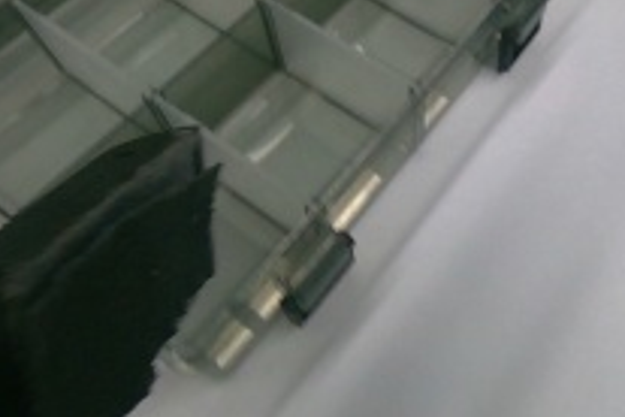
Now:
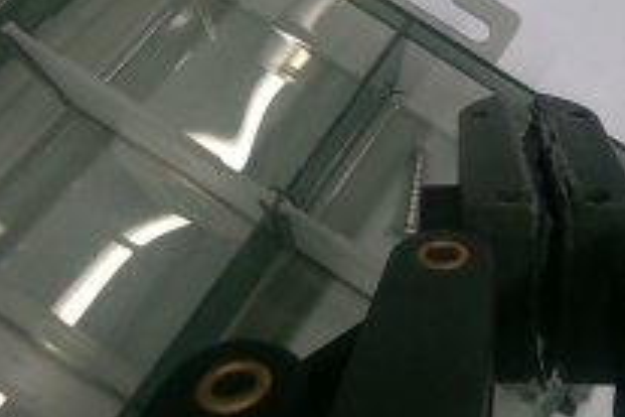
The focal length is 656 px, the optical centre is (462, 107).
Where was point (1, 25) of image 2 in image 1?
out of view
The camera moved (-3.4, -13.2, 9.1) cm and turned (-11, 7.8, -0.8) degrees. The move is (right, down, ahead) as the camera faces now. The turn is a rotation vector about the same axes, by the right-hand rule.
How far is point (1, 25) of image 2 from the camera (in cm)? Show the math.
Same point in image 1: out of view, so can't triangulate
Depth by eye ~ 12.7 cm
